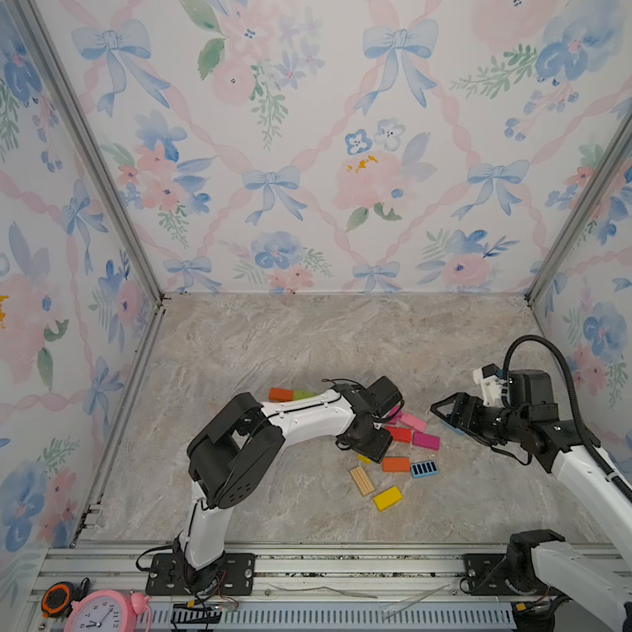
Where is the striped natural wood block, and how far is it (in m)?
(363, 483), 0.861 m
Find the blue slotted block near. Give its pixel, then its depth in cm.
(428, 468), 88.2 cm
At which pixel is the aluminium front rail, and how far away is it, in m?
(420, 580), 0.768 m
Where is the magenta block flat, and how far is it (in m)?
(421, 438), 0.935 m
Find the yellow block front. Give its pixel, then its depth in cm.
(393, 495), 85.2 cm
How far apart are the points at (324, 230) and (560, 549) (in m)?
0.875
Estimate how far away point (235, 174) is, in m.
0.971
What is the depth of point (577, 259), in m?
1.068
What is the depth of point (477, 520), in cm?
82.8
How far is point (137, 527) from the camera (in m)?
0.815
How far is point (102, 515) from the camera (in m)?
0.831
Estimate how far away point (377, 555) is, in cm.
79.4
